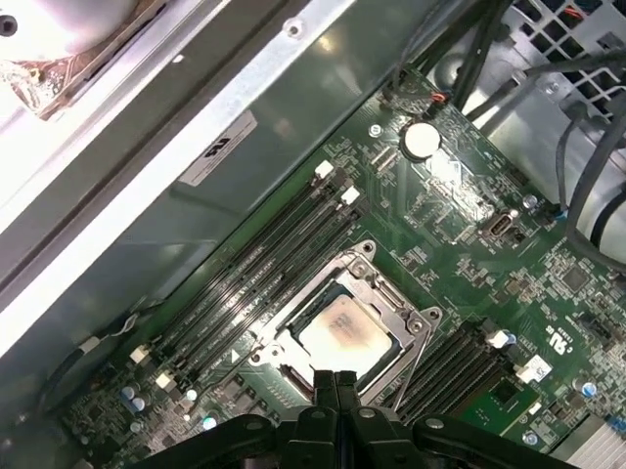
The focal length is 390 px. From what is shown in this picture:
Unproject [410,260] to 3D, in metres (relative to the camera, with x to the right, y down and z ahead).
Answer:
(0.059, 0.013, 0.230)

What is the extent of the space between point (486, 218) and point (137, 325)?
0.709 ft

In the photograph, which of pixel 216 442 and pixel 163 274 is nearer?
pixel 216 442

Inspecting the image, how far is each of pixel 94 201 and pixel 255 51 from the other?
1.88 inches

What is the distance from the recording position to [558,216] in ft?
0.733

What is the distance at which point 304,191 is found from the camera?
22.8 centimetres

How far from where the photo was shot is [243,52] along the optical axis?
0.083 m

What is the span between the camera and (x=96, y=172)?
83mm

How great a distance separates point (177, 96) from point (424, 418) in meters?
0.107

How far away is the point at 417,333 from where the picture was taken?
22.5 centimetres

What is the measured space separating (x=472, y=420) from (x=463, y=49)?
22.3cm

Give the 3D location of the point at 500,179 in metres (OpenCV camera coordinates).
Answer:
(0.113, -0.036, 0.230)

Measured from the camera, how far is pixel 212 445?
0.095 m

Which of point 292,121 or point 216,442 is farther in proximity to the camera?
point 292,121

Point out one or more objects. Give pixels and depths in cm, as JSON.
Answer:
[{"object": "cpu", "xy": [342, 335], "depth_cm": 22.3}, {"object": "grey case wall", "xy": [197, 195], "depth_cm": 14.0}]

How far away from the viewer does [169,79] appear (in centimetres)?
8.2

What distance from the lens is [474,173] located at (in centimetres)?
23.0

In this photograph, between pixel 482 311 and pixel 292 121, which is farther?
pixel 482 311
